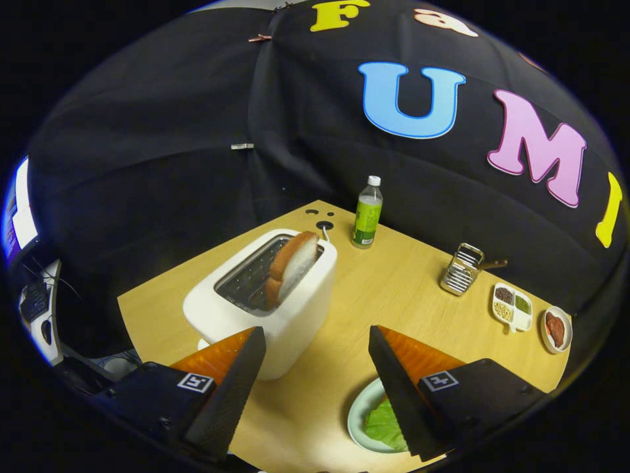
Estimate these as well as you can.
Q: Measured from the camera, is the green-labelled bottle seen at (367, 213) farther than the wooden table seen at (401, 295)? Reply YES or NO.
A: YES
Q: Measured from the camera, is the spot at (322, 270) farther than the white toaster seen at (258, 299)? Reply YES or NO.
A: YES
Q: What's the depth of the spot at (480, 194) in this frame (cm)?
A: 48.2
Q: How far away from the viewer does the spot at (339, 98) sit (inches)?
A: 23.8
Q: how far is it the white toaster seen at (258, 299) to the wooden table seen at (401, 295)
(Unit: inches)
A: 12.9
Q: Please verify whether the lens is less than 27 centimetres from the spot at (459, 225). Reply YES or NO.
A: NO
